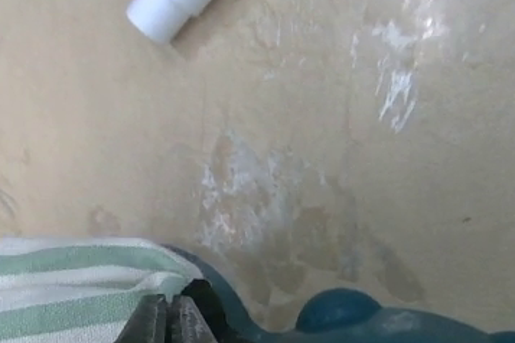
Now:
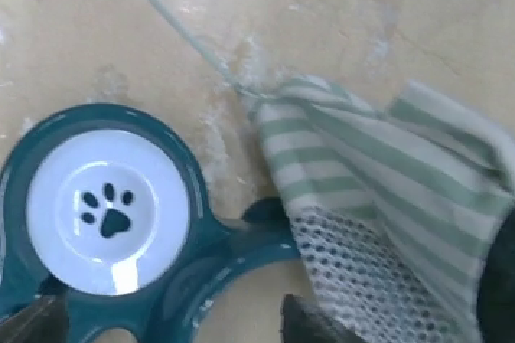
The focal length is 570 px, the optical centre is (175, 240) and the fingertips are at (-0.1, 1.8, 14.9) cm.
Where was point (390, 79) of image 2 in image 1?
[429, 122]
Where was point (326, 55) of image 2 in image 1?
[327, 120]
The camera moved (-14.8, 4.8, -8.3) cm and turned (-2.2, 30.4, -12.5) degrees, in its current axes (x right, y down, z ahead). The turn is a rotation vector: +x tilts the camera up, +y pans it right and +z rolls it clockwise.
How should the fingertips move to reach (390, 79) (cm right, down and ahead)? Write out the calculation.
Match in image 1: (429, 122)
Lens distortion: small
Corrected for the turn = (429, 122) rotated by (2.2, -30.4, 12.5) degrees = (134, 132)
Parallax in x = 134 - 390 = -256 px
Pixels from centre = 134 - 175 = -41 px
Depth = (focal length * move right - pixels from centre * move ahead) / parallax = (570 * (-14.8) - (-41) * (-8.3)) / (-256) = (-8436 - 340.3) / (-256) = -8776.3 / (-256) = 34.3 cm
Right of the camera = (x - centre x) * depth / focal length = (390 - 175) * 34.3 / 570 = 12.9 cm
Down from the camera = (y - centre y) * depth / focal length = (79 - 240) * 34.3 / 570 = -9.7 cm
Offset = (right, down, depth) - fingertips = (12.9, -9.7, 34.3) - (-0.1, 1.8, 14.9) = (13.0, -11.5, 19.4) cm
Would the fingertips close on that exact spot? no
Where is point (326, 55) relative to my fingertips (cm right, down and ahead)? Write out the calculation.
Match in image 1: (327, 120)
Lens distortion: small
Corrected for the turn = (327, 120) rotated by (2.2, -30.4, 12.5) degrees = (45, 100)
Parallax in x = 45 - 326 = -281 px
Pixels from centre = 45 - 175 = -130 px
Depth = (focal length * move right - pixels from centre * move ahead) / parallax = (570 * (-14.8) - (-130) * (-8.3)) / (-281) = (-8436 - 1079) / (-281) = -9515 / (-281) = 33.9 cm
Right of the camera = (x - centre x) * depth / focal length = (326 - 175) * 33.9 / 570 = 9.0 cm
Down from the camera = (y - centre y) * depth / focal length = (55 - 240) * 33.9 / 570 = -11.0 cm
Offset = (right, down, depth) - fingertips = (9.0, -11.0, 33.9) - (-0.1, 1.8, 14.9) = (9.1, -12.8, 19.0) cm
Would the fingertips close on that exact spot? no
